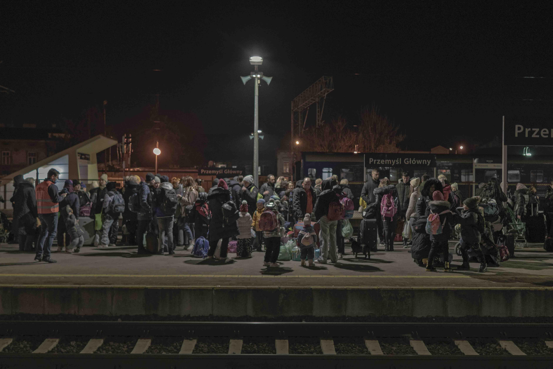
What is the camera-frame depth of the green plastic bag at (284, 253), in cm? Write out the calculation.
Opposite edges: (281, 244), (281, 260)
True size across the view ≈ 35.4 cm
Size in pixels = 260 - 244 = 16 px
Focal length ≈ 450 px
Depth = focal length × true size / size in pixels = 450 × 35.4 / 16 = 995.6 cm
